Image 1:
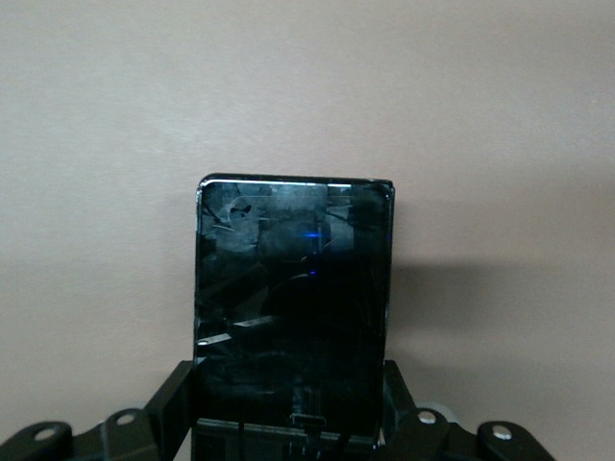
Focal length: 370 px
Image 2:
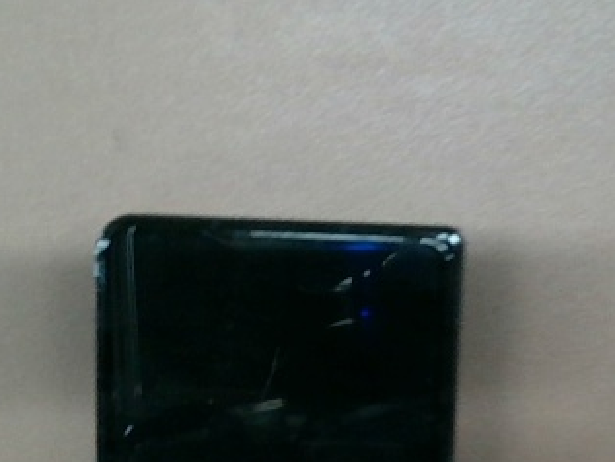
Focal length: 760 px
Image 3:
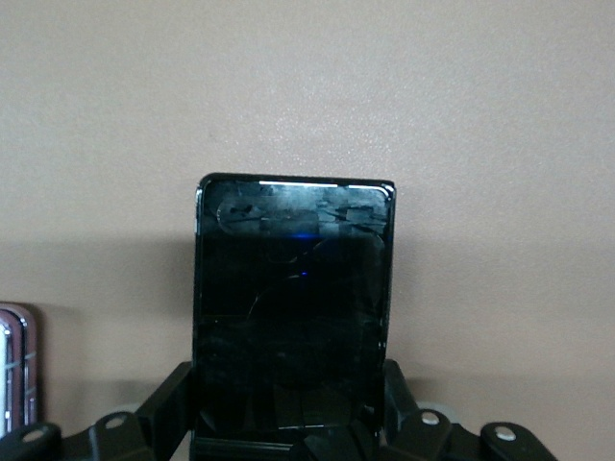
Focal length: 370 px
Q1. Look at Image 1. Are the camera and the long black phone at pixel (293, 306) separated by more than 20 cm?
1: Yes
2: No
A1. 2

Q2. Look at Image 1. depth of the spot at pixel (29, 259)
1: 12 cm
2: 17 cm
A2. 2

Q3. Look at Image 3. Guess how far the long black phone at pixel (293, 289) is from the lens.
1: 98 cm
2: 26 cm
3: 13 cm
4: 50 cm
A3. 3

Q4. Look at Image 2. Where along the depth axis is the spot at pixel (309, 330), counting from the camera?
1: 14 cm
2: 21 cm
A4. 1

